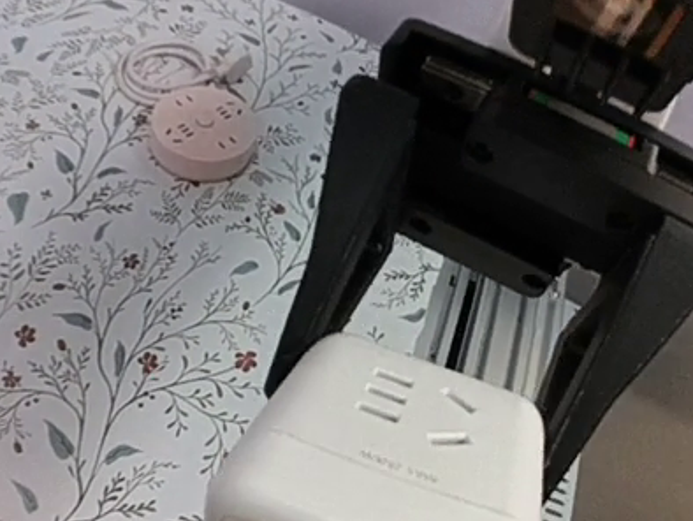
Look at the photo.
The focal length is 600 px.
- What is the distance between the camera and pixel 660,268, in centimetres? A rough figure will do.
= 12
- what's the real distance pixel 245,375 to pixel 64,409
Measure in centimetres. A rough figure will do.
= 14
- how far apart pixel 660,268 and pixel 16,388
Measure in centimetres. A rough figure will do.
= 41
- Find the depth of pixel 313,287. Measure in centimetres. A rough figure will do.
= 13
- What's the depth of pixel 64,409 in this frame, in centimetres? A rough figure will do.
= 38
